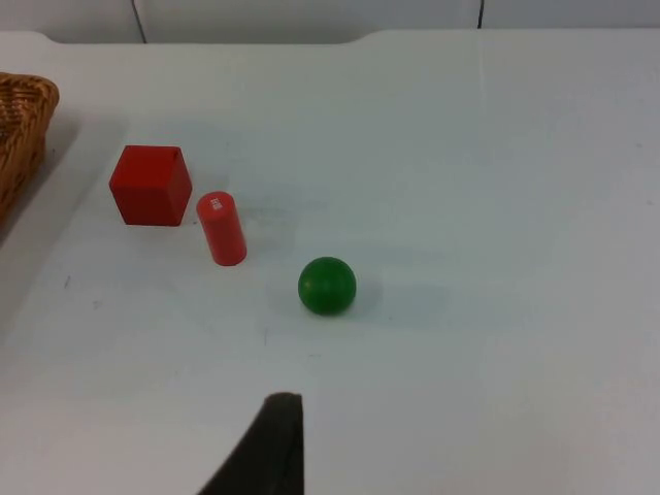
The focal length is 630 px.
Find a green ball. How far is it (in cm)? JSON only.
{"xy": [327, 286], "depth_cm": 45.5}
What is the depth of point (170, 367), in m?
0.455
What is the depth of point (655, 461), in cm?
39.3
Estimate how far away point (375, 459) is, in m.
0.403
